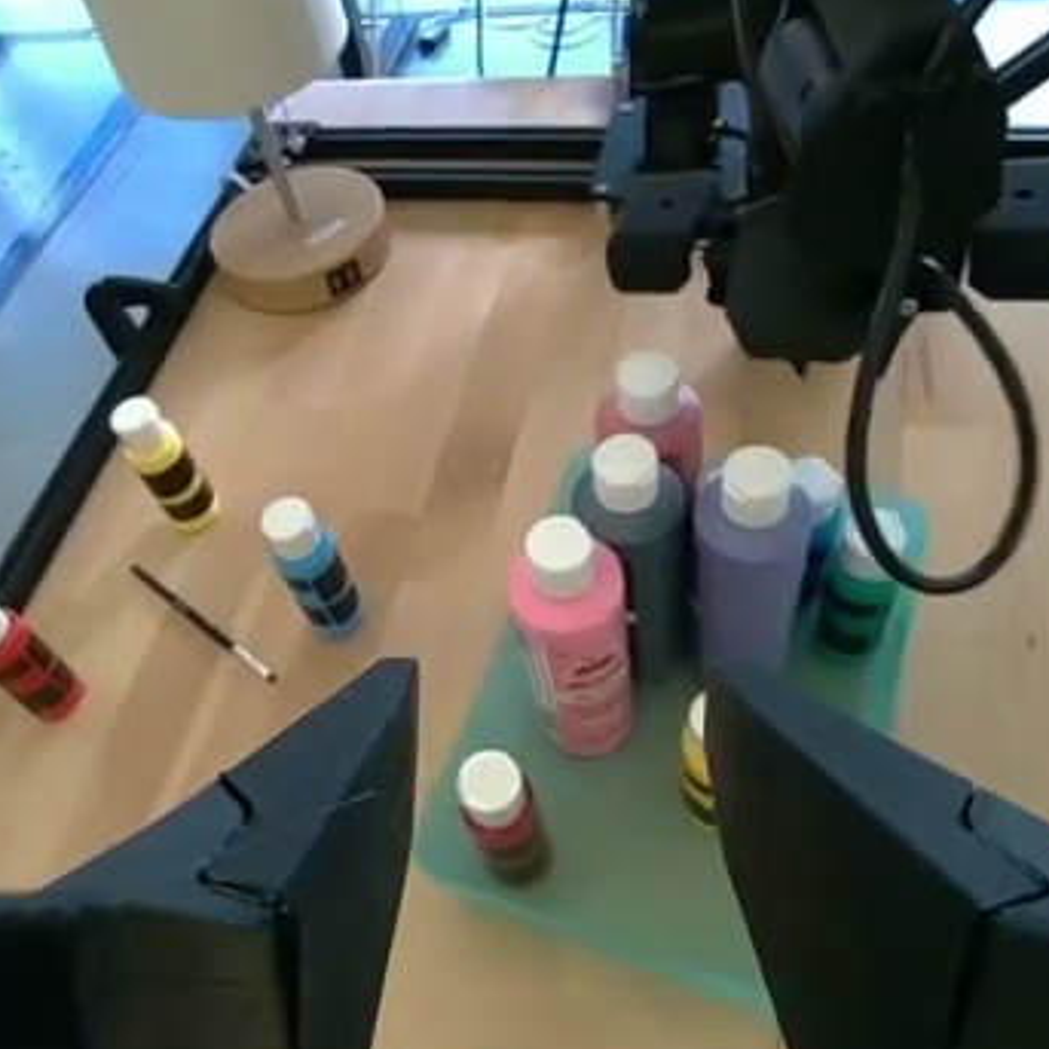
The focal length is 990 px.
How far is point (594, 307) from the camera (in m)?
0.71
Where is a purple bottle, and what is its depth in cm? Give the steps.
Location: (753, 509)
Edges: (698, 559), (805, 559)
Span in pixels = 805 - 698 = 107 px
Real span: about 4.4 cm
Depth = focal length * real span / span in pixels = 990 * 4.4 / 107 = 40.7 cm
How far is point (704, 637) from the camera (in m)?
0.48
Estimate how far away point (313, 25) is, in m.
0.61
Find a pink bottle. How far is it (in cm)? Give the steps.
Location: (564, 585)
Edges: (523, 640), (624, 631)
Span in pixels = sqrt((624 - 523)^2 + (640 - 631)^2) = 101 px
Real span: about 4.3 cm
Depth = focal length * real span / span in pixels = 990 * 4.3 / 101 = 42.1 cm
